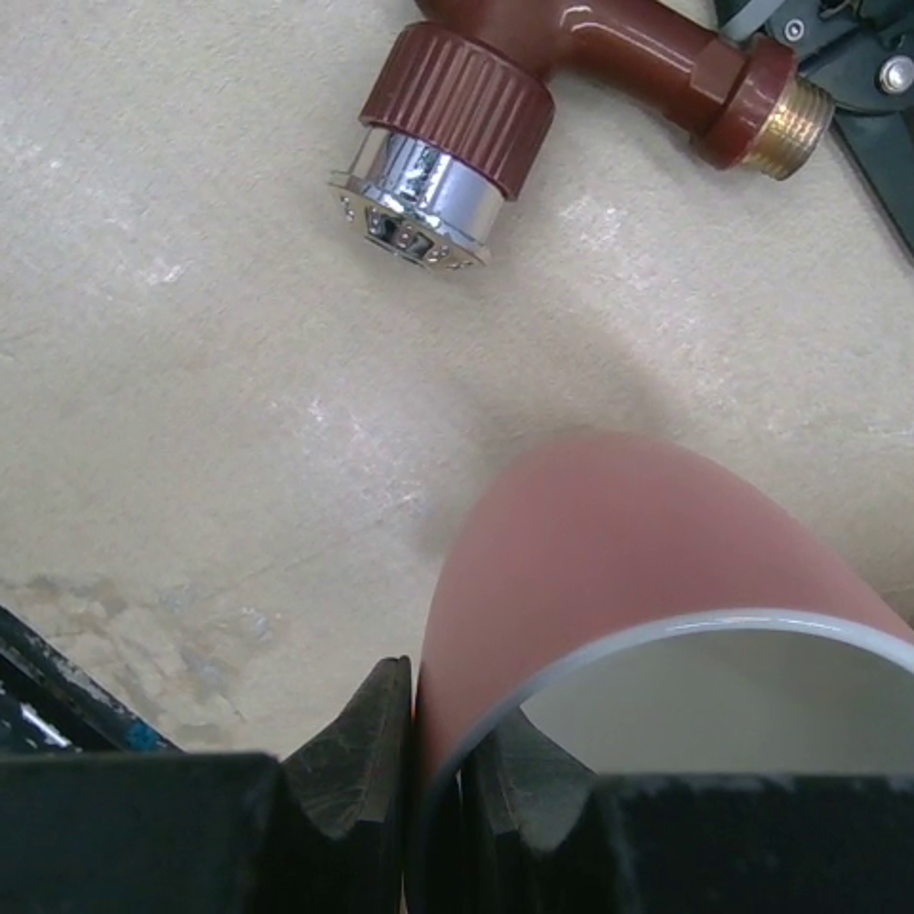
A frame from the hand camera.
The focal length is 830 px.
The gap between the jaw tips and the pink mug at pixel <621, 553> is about 0.05m.
